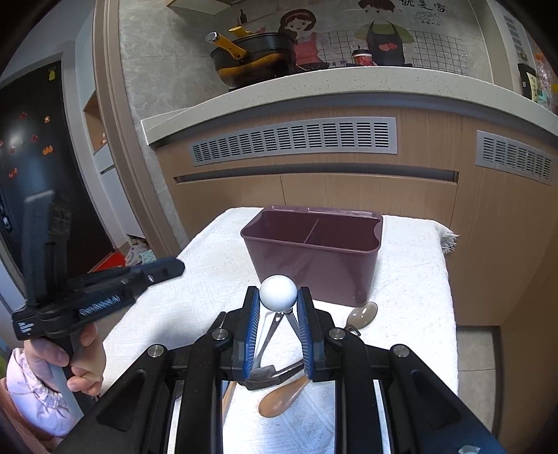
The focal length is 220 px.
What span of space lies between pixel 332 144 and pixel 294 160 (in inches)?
4.11

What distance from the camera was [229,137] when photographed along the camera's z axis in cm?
52.8

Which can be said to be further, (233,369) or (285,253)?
(285,253)

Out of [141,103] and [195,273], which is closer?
[195,273]

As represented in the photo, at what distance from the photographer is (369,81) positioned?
299 millimetres

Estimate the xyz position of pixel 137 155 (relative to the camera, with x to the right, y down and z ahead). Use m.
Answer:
(-0.503, -0.295, 0.613)

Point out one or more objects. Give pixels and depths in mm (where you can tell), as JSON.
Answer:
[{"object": "pink sleeve", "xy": [36, 405]}, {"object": "wooden spoon", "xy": [283, 396], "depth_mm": 188}, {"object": "white ball", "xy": [278, 292], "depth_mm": 112}, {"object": "metal spoon", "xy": [363, 314], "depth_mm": 253}, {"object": "white cloth", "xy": [412, 279], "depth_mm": 292}, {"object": "maroon two-compartment holder", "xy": [314, 265], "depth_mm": 265}]

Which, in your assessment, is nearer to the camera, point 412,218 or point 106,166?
point 412,218

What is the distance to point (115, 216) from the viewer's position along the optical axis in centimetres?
162.0

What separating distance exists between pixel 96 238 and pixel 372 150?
2261mm

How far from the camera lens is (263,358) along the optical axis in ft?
0.794

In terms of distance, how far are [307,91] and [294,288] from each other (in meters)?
0.410

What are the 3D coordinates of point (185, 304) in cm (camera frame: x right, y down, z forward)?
(-16.5, 11.9, 34.5)

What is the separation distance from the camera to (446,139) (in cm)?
30.4

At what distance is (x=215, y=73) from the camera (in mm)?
849

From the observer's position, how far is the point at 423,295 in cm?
26.1

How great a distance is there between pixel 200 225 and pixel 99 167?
1.457 m

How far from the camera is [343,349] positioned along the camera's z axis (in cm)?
7.0
